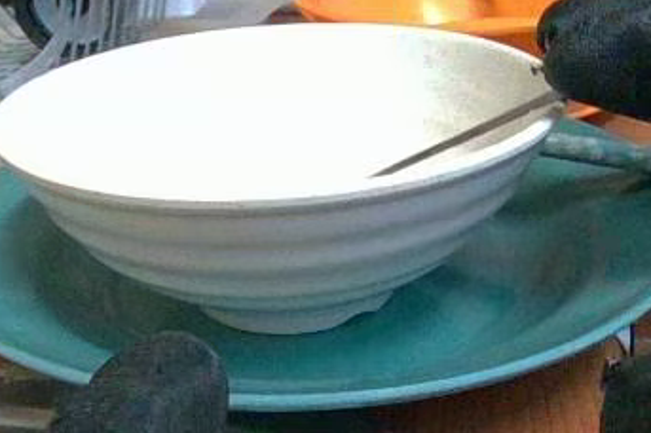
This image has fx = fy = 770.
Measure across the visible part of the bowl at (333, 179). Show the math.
Actual size ≈ 11.2 cm
Endpoints: (23, 179), (517, 179)
Apparent size = 517 − 23 = 494 px
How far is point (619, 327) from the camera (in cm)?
17.3
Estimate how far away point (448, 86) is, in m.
0.261
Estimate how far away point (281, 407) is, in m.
0.155
